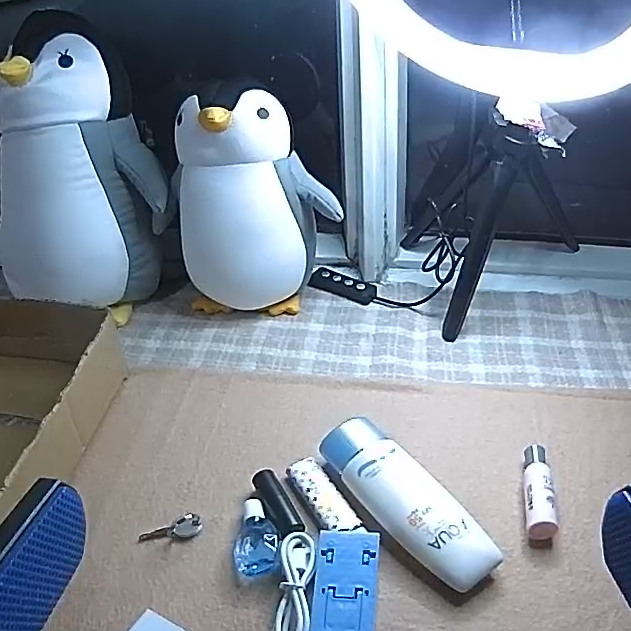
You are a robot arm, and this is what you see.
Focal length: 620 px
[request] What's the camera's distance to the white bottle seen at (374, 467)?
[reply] 39.4 cm
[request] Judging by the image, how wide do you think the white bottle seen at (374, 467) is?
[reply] 4.5 cm
